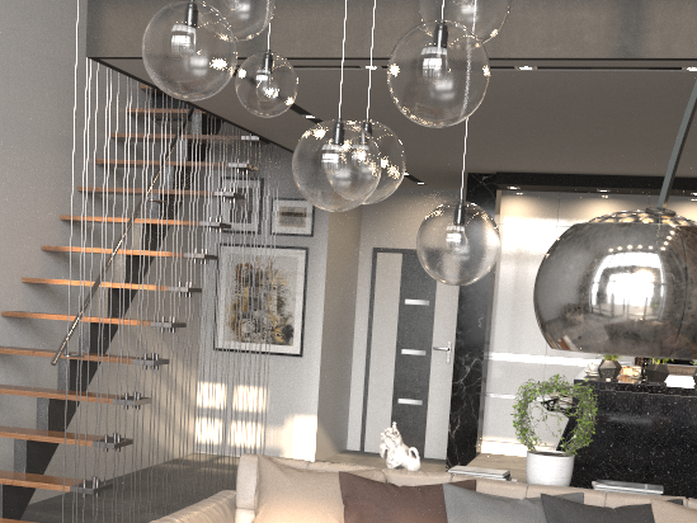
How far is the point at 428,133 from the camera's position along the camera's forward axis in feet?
24.9

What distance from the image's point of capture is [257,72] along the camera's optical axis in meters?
3.33

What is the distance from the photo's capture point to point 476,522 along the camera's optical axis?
4.35m

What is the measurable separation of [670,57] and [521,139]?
2582 mm

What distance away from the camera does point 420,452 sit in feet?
36.1

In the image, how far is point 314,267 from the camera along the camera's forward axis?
33.3 ft

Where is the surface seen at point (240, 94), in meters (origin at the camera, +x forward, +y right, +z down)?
(3.37, -0.32, -0.48)

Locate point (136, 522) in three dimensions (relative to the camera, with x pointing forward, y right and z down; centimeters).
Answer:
(710, -139, 170)

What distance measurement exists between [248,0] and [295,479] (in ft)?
7.41

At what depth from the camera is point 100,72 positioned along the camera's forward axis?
8.37 metres

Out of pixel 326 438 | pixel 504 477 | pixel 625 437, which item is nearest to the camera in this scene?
pixel 504 477

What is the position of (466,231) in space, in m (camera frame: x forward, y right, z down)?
(3.13, 0.33, -0.08)

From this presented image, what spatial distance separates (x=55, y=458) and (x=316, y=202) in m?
5.43

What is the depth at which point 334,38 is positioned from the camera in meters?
5.37

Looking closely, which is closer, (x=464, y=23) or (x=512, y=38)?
(x=464, y=23)

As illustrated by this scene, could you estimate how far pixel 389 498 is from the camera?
4468 millimetres

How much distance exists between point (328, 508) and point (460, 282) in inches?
66.6

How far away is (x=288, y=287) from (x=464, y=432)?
81.8 inches

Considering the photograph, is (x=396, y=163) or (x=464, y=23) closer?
(x=464, y=23)

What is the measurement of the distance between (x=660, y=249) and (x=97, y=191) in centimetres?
678

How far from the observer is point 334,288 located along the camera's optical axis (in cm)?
1044

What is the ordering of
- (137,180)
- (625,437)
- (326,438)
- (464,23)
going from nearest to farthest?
(464,23), (625,437), (137,180), (326,438)
